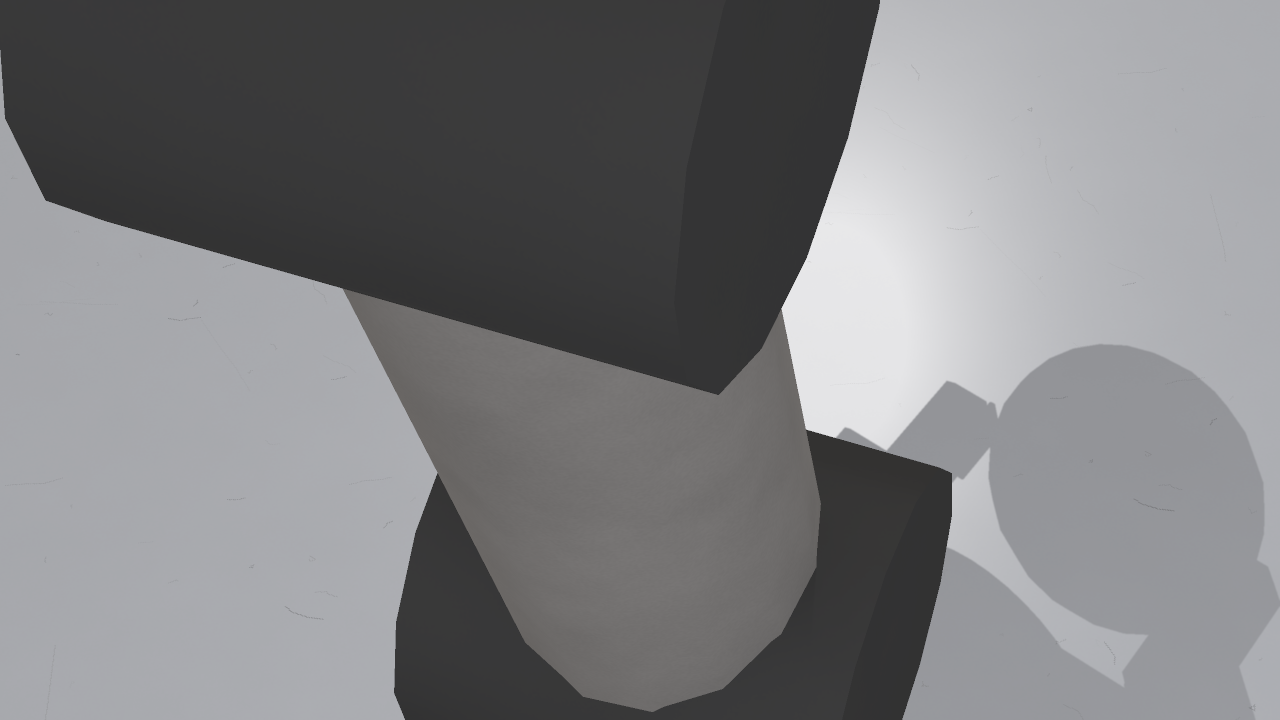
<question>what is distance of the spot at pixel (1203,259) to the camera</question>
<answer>Approx. 93.9 cm</answer>
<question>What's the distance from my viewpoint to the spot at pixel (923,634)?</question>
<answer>Approx. 66.7 cm</answer>
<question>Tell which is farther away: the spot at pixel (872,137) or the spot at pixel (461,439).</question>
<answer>The spot at pixel (872,137)</answer>
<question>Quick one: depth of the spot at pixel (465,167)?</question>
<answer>Approx. 37.0 cm</answer>
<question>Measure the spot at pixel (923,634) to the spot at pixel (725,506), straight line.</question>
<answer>Approx. 16.1 cm</answer>
